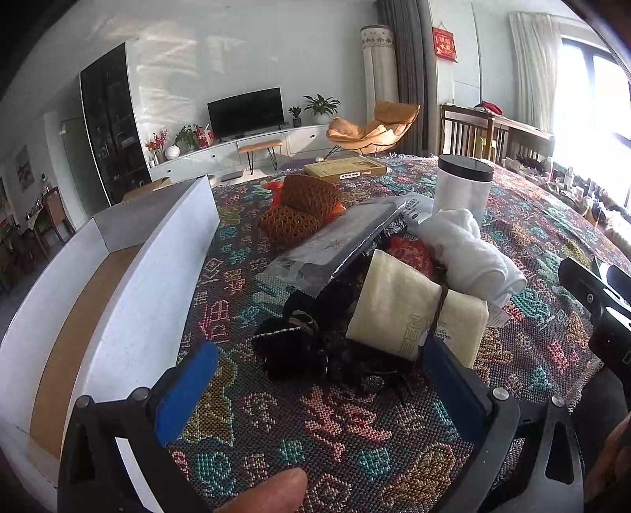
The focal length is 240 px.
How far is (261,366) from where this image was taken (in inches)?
8.17

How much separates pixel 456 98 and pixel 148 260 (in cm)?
308.1

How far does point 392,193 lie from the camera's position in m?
0.468

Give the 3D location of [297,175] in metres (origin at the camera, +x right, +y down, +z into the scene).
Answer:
(-0.030, -0.133, 0.321)

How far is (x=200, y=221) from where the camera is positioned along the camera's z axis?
34.7 centimetres

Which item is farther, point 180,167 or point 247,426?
point 180,167

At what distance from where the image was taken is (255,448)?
0.485ft

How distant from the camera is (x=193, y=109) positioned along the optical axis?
7.139 feet

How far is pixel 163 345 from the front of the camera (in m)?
0.195

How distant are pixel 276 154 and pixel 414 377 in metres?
2.918

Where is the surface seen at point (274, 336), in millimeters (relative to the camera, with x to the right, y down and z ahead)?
(-36, 52, 186)

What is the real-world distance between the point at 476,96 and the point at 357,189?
296.6 cm

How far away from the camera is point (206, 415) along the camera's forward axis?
0.168m

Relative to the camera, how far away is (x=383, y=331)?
0.177 m

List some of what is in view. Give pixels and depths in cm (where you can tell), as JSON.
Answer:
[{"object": "flat yellow box", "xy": [342, 167], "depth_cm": 57.9}, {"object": "cord", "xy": [439, 309]}, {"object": "black lid", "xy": [465, 167], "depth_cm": 25.0}, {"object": "brown floor", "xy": [92, 302]}, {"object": "rolled white towel", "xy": [471, 253], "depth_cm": 21.1}]

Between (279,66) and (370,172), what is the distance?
2733 mm

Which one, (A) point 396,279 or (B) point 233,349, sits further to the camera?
(B) point 233,349

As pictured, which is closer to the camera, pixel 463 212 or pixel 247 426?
pixel 247 426
